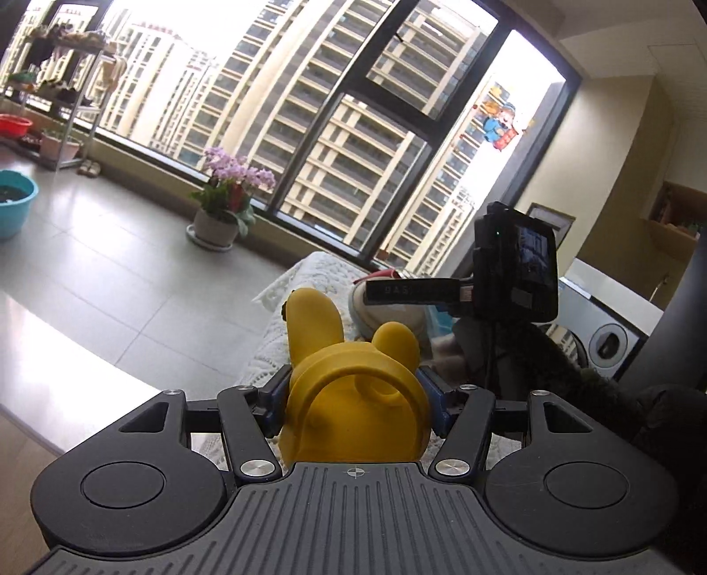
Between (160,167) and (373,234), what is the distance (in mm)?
1407

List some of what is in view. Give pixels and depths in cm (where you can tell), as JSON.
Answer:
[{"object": "counter", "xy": [283, 345]}, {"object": "yellow rubbery toy", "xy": [354, 385], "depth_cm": 12.0}]

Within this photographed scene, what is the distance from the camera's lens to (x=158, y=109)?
5.238ft

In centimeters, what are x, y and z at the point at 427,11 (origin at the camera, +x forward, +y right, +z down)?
(146.8, 45.5, -174.2)

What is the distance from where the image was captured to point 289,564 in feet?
0.118

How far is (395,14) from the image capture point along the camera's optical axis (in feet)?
4.756

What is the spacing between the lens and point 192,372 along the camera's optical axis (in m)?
0.861

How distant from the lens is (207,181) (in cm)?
171.6

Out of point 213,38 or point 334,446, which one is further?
point 213,38

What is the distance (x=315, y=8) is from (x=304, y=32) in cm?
18.6

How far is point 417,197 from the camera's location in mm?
2024

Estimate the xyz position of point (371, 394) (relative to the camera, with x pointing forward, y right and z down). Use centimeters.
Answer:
(11.7, 0.6, 3.8)

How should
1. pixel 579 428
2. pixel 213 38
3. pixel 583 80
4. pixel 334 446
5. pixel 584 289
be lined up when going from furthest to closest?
pixel 583 80
pixel 213 38
pixel 584 289
pixel 334 446
pixel 579 428

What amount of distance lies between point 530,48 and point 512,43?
0.464ft

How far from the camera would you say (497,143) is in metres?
1.921

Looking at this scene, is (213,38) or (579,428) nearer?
(579,428)

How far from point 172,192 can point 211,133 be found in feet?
1.420

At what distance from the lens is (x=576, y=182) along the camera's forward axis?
4.988 feet
